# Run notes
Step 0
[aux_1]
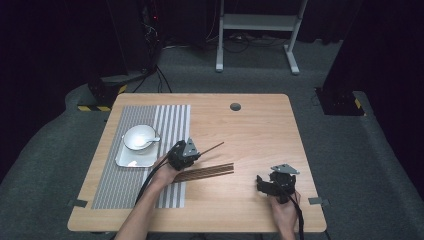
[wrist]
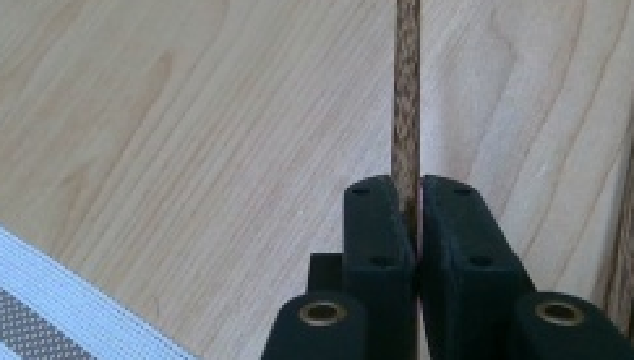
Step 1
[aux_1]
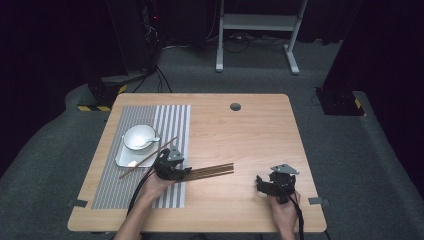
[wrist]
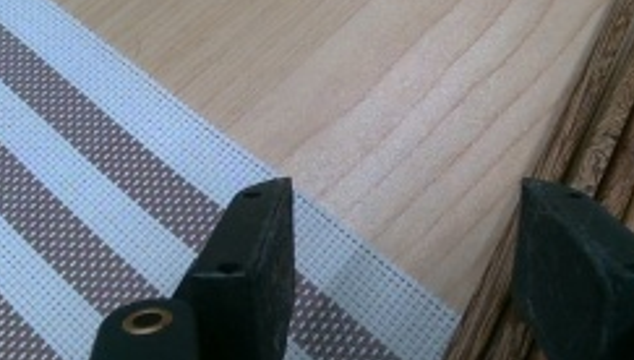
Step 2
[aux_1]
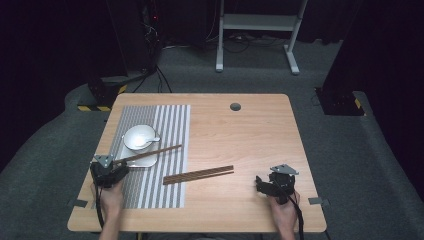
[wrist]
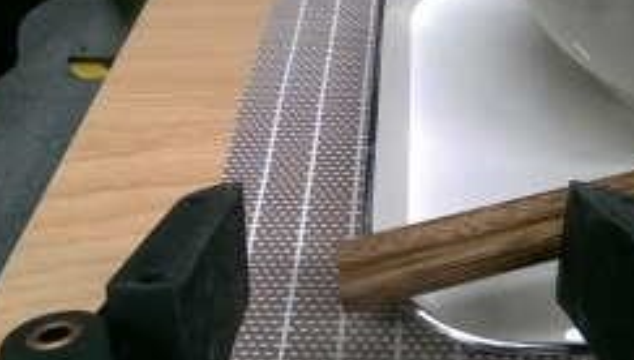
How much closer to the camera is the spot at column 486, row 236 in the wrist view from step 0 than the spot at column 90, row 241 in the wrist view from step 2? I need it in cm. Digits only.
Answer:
7.1
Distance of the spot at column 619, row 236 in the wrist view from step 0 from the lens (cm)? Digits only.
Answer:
12.4
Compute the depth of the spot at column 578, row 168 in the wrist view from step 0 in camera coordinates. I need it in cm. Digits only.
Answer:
13.5
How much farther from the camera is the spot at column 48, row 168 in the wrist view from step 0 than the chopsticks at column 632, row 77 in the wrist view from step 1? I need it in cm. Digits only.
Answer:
5.9
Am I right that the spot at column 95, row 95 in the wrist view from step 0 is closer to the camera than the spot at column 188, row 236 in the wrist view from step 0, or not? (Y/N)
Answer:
N
